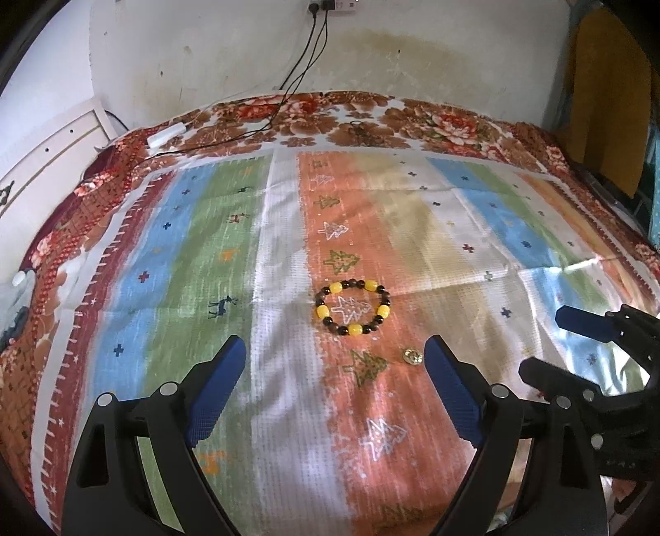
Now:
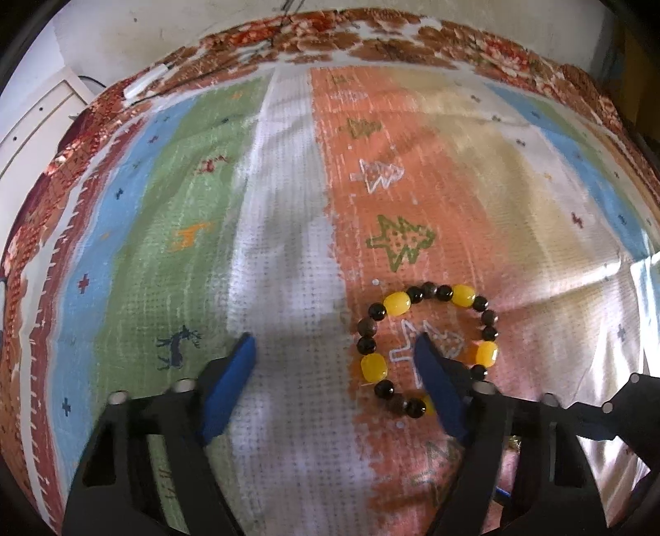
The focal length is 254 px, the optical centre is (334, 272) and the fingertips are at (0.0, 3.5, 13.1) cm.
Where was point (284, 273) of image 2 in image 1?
[282, 274]
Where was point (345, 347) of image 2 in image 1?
[310, 305]
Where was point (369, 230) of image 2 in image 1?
[325, 257]
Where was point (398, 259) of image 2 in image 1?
[338, 270]
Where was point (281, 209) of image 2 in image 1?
[280, 245]
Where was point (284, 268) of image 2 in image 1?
[282, 272]
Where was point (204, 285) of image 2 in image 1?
[241, 277]
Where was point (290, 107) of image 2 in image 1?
[284, 185]
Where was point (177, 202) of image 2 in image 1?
[218, 236]
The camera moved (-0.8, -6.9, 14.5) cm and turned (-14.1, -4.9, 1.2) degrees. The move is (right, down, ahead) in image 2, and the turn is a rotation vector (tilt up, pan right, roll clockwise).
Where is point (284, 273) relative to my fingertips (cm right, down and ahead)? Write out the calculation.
Same point in image 1: (282, 274)
Lens distortion: small
Corrected for the turn = (282, 274) rotated by (14.1, 4.9, -1.2) degrees = (303, 212)
Shift in y = 212 - 273 = -61 px
Pixels from centre = 212 - 272 = -60 px
Depth = (focal length · move down - pixels from centre · move ahead) / shift = (254 · (-6.9) - (-60) · 14.5) / (-61) = (-1752.6 - (-870)) / (-61) = -882.6 / (-61) = 14.5 cm
Right of the camera = (x - centre x) · depth / focal length = (284 - 334) · 14.5 / 254 = -2.9 cm
Down from the camera = (y - centre y) · depth / focal length = (273 - 272) · 14.5 / 254 = 0.1 cm
From the fingertips = (right, down, depth) - fingertips = (-2.9, 0.1, 14.5) - (0.0, 3.5, 13.1) = (-2.9, -3.4, 1.4) cm
If I closed now, would that point be between the fingertips? no
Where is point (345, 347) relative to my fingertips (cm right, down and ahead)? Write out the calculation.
Same point in image 1: (310, 305)
Lens distortion: small
Corrected for the turn = (310, 305) rotated by (14.1, 4.9, -1.2) degrees = (332, 242)
Shift in y = 242 - 347 = -105 px
Pixels from centre = 242 - 272 = -30 px
Depth = (focal length · move down - pixels from centre · move ahead) / shift = (254 · (-6.9) - (-30) · 14.5) / (-105) = (-1752.6 - (-435)) / (-105) = -1317.6 / (-105) = 12.5 cm
Right of the camera = (x - centre x) · depth / focal length = (345 - 334) · 12.5 / 254 = 0.5 cm
Down from the camera = (y - centre y) · depth / focal length = (347 - 272) · 12.5 / 254 = 3.7 cm
From the fingertips = (right, down, depth) - fingertips = (0.5, 3.7, 12.5) - (0.0, 3.5, 13.1) = (0.5, 0.2, -0.6) cm
If I closed now, would that point be between the fingertips? yes
